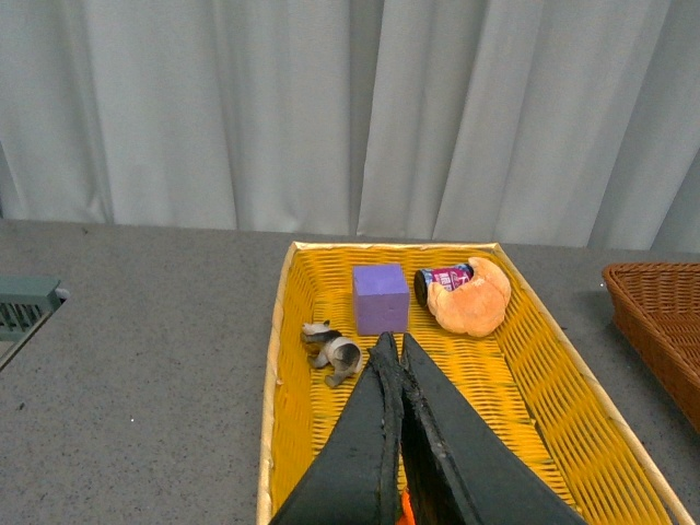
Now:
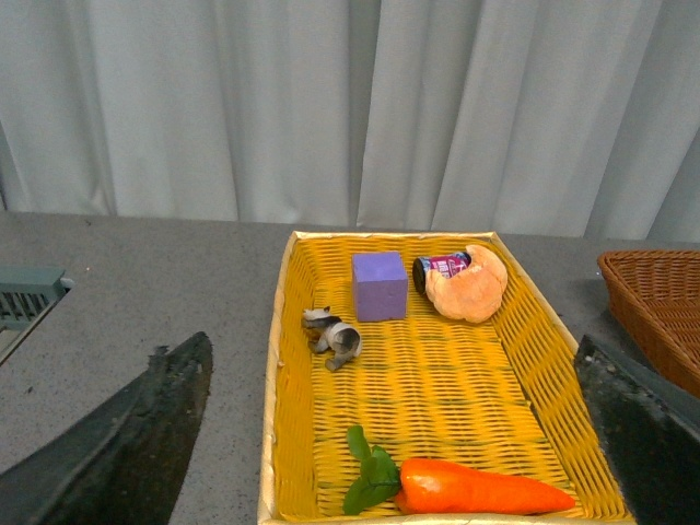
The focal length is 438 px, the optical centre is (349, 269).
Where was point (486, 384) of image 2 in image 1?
[489, 401]
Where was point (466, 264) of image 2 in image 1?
[468, 276]
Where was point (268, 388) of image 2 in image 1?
[266, 409]
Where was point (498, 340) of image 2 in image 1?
[501, 355]
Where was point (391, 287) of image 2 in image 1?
[392, 300]
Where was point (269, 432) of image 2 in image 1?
[266, 457]
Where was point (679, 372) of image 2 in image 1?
[688, 391]
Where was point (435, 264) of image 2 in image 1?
[437, 276]
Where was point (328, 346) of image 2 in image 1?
[328, 361]
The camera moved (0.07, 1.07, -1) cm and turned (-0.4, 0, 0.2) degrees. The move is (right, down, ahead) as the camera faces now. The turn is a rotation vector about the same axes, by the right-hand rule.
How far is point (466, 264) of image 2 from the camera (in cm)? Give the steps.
Match in image 1: (468, 276)
Lens distortion: small
Without the rotation = (468, 276) rotated by (0.4, 0, -0.2) degrees = (468, 273)
Parallax in y = 273 - 264 = 9 px, too small to triangulate
Depth by eye ~ 54.3 cm
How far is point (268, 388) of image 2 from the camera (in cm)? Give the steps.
Match in image 1: (266, 409)
Lens distortion: small
Without the rotation = (266, 409) rotated by (0.4, 0, -0.2) degrees = (267, 406)
Parallax in y = 406 - 388 = 18 px
Pixels from centre = 406 - 269 = 137 px
Depth = (focal length * move down - pixels from centre * move ahead) / parallax = (438 * 1.07 - 137 * (-1)) / 18 = (468.66 - (-137)) / 18 = 605.66 / 18 = 33.6 cm
